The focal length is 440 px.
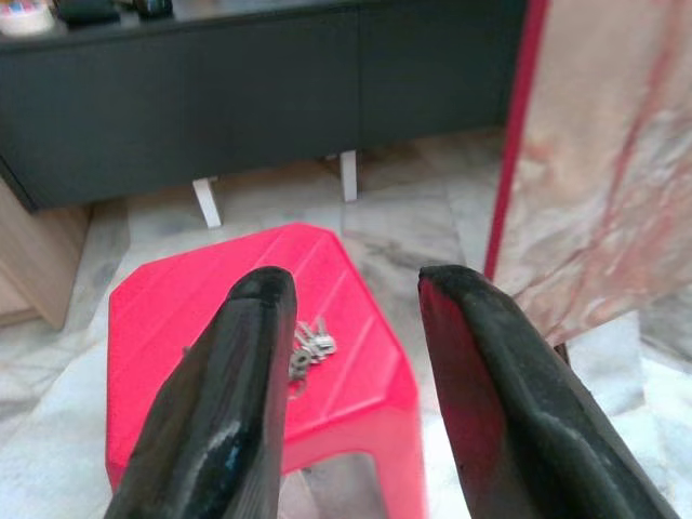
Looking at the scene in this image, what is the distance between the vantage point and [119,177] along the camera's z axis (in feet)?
3.159

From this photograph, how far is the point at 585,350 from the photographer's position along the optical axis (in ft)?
2.878

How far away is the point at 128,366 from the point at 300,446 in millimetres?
183

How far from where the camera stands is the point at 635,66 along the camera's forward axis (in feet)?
1.152

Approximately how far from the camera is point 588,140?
38.2cm

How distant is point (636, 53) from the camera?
343 mm

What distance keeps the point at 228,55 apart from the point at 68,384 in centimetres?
74.2

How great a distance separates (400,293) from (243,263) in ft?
1.868

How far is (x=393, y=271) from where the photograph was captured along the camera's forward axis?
41.56 inches

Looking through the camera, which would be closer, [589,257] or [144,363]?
[144,363]

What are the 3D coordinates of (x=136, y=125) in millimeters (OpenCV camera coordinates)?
(-429, -271, 903)

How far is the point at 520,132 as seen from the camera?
1.142 feet

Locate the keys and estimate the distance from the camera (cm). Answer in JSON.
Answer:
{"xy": [309, 345], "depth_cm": 39.8}

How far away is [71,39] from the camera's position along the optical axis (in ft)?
2.628

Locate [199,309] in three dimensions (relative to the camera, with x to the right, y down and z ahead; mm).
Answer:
(-147, 55, 447)

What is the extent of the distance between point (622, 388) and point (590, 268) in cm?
43.6

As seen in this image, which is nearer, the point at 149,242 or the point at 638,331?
the point at 638,331

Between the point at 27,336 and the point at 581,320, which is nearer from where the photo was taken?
the point at 581,320
